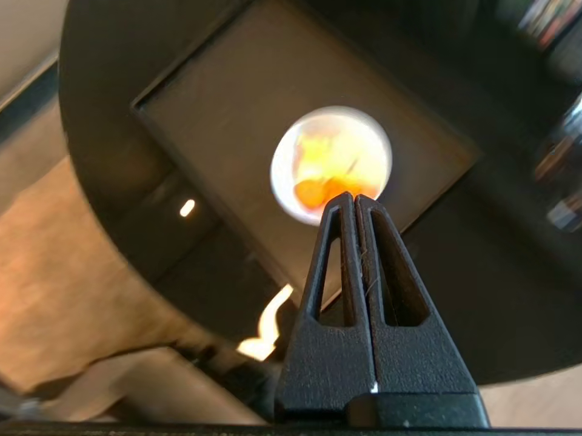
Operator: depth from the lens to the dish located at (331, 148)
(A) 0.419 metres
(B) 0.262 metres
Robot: (A)
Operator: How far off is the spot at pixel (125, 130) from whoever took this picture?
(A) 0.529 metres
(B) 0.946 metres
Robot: (A)
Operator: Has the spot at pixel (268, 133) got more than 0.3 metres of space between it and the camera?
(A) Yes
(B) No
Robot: (A)
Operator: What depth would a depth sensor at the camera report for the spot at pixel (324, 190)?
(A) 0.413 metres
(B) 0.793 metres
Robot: (A)
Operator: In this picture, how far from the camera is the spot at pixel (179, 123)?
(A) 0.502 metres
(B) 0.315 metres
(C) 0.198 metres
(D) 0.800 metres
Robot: (A)
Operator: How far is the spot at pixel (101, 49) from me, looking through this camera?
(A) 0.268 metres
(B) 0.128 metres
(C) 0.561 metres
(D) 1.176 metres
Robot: (C)
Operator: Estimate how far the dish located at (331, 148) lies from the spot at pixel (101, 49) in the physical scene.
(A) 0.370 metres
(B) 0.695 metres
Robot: (A)
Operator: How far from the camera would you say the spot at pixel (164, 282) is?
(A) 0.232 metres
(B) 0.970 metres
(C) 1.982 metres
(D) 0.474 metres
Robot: (D)
